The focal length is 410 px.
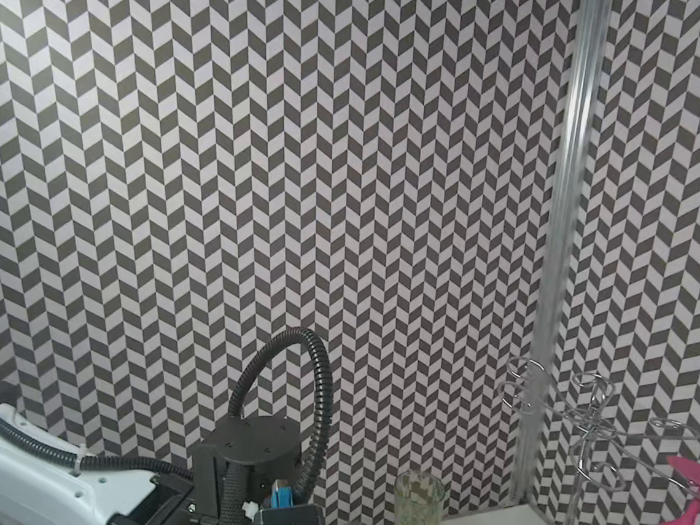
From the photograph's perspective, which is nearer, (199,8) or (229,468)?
(229,468)

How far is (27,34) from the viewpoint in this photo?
1.670ft

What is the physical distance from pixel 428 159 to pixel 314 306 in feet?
0.965

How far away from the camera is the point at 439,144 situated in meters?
0.722

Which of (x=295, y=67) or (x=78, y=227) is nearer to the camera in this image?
(x=78, y=227)

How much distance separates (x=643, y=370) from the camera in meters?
0.651

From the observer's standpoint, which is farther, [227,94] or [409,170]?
[409,170]

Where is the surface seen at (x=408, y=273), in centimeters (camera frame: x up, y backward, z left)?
(-2.2, -74.0, -9.8)

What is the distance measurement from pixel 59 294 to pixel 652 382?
0.867 metres

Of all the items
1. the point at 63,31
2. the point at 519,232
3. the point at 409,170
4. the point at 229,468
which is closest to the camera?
the point at 229,468

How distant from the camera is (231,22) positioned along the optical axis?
1.937 ft

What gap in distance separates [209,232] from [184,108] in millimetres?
164

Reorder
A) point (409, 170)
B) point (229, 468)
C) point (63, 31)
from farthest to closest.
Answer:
point (409, 170) → point (63, 31) → point (229, 468)

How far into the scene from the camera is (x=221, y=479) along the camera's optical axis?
232 millimetres

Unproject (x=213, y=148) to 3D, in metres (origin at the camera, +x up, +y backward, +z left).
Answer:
(0.153, -0.601, 0.199)

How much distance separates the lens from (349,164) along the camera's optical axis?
67.4cm

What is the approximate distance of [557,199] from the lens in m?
0.786

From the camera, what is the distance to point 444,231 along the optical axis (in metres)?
0.752

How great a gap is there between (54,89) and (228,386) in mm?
465

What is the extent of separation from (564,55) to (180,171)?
2.130 ft

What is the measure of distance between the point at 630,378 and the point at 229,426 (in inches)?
25.81

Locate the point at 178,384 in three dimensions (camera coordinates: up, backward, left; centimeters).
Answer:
(-18.6, -62.5, 27.9)

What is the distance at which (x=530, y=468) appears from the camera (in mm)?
837
